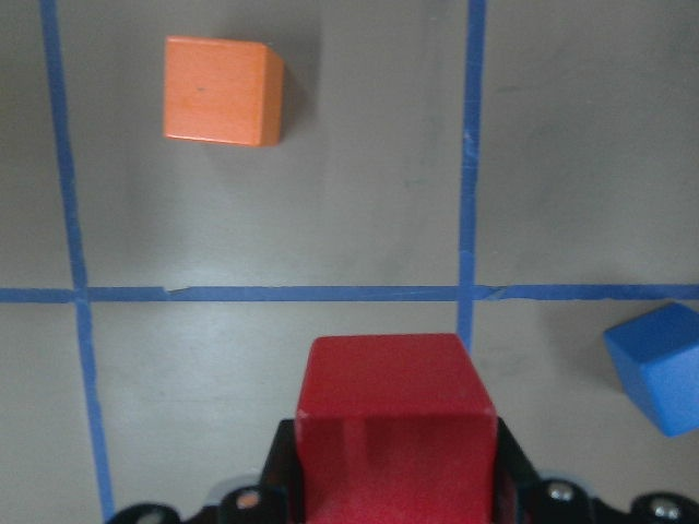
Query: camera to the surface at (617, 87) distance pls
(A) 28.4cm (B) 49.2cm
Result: (A) 28.4cm
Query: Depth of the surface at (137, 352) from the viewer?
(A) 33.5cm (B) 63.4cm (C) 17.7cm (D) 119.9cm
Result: (A) 33.5cm
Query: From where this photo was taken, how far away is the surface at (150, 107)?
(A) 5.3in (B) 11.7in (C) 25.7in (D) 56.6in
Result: (B) 11.7in
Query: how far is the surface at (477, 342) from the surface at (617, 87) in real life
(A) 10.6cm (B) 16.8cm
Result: (B) 16.8cm
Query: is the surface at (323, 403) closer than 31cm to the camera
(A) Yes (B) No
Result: (A) Yes
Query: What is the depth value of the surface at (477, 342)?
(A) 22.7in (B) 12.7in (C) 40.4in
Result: (B) 12.7in
